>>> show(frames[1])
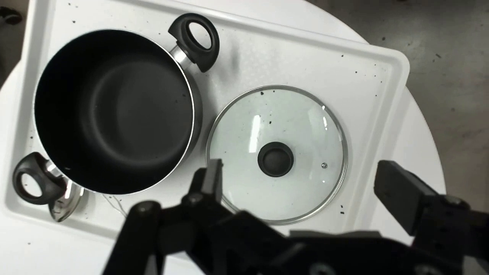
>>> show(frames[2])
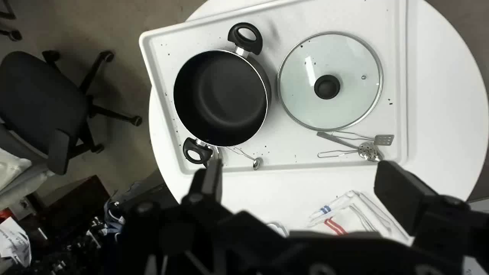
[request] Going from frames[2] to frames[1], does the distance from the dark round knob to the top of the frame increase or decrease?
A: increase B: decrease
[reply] A: increase
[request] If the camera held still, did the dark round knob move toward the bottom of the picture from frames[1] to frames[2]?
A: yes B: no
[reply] B: no
